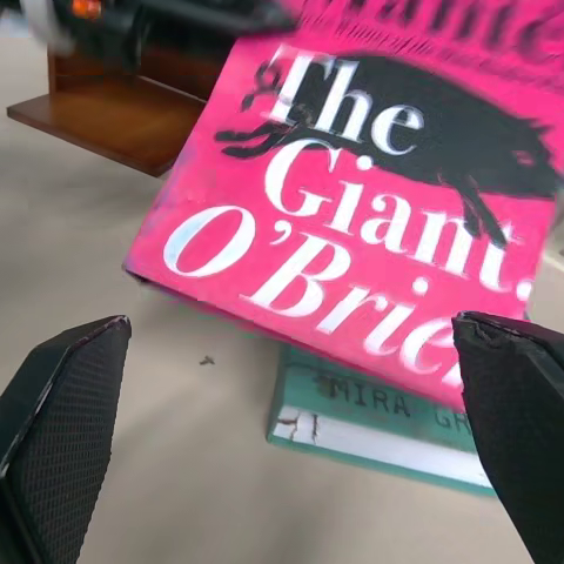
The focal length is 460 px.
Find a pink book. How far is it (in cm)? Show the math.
Position in the image: (373, 165)
Edges: (220, 75), (552, 214)
Size in the image = sqrt((552 - 220)^2 + (214 - 75)^2) = 360 px
True size ≈ 14.1 cm
Depth = focal length * true size / size in the image = 460 * 14.1 / 360 = 18.0 cm
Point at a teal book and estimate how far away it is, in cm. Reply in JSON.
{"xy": [336, 411], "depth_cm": 22.2}
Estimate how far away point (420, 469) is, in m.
0.236
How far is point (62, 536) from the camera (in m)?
0.067
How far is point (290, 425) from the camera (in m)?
0.228
